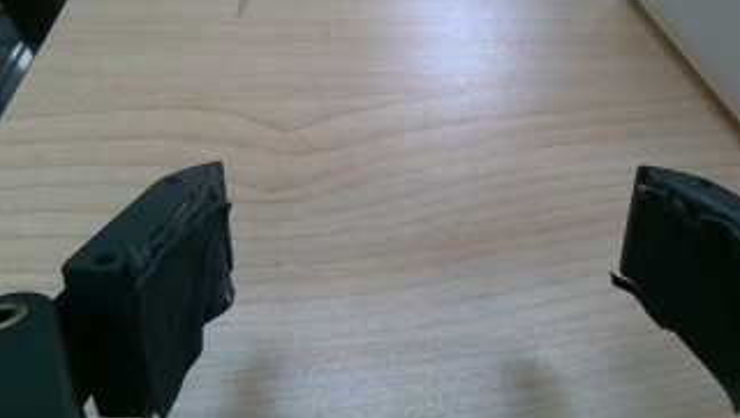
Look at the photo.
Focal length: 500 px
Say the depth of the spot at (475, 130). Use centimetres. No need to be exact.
17 centimetres.

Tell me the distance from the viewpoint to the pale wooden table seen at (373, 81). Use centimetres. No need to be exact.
18 centimetres.

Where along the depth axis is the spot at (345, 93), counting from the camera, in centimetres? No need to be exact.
17 centimetres.

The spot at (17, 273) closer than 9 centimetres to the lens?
No.

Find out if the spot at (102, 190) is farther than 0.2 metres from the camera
No.

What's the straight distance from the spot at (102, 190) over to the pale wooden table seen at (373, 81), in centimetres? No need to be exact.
9 centimetres.

